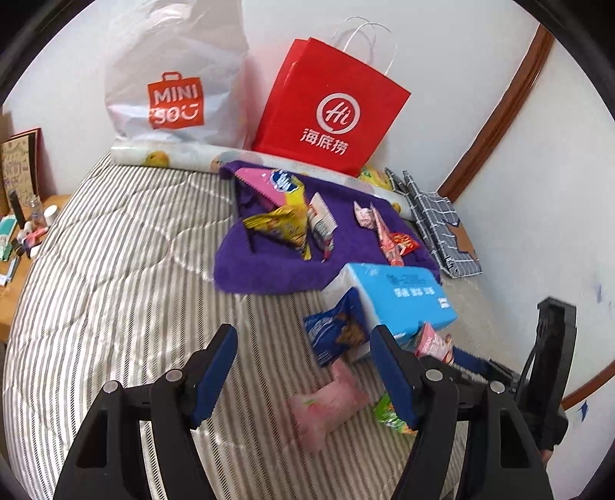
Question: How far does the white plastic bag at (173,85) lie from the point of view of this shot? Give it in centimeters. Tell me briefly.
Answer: Maybe 22.4 centimeters.

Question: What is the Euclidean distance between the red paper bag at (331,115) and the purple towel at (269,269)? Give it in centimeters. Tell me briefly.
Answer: approx 33.3 centimeters

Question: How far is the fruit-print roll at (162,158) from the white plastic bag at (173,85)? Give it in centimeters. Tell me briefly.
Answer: My estimate is 11.7 centimeters.

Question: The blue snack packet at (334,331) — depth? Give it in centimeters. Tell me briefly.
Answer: About 20.4 centimeters from the camera.

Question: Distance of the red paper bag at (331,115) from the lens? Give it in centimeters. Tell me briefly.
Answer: About 37.3 centimeters from the camera.

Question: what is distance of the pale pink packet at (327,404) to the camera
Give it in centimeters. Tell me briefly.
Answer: That's 15.2 centimeters.

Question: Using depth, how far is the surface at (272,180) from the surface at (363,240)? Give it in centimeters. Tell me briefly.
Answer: Approximately 18.4 centimeters.

